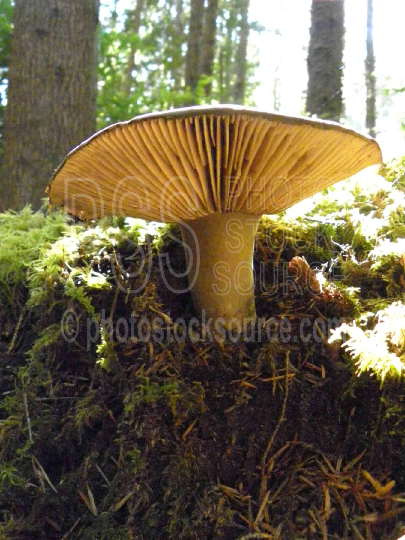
- How far does the camera sit from the mushroom seen at [209, 183]? [centimeters] Return JSON.
- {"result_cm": 22.3}
- How far apart, point to point, are pixel [365, 290] and the mushroom stem seen at [221, 265]? [centimeters] Return JSON.
- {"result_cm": 6.4}
- What's the camera depth reading for the mushroom stem seen at [221, 265]? [centimeters] Return JSON.
- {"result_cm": 24.3}
- How far does pixel [399, 162] lie from the point of view of this shot? [centimeters] Return JSON.
- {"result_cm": 31.4}
